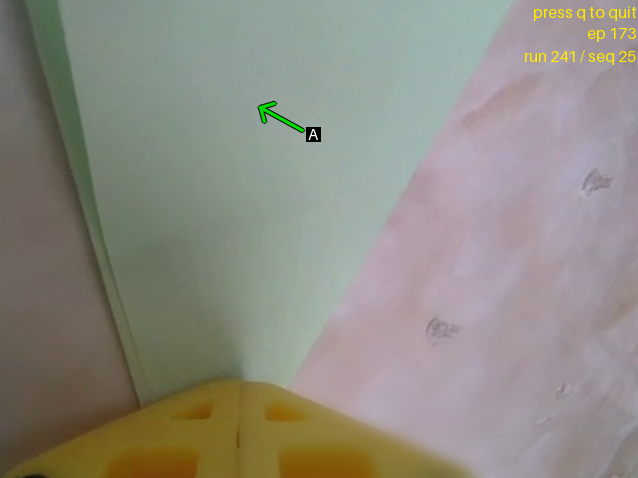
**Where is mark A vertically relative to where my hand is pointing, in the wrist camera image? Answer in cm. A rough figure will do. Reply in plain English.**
The up/down offset of mark A from the tool axis, in the gripper frame, is 5 cm up.

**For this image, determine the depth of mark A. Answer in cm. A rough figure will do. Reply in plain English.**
The camera is separated from mark A by 8 cm.

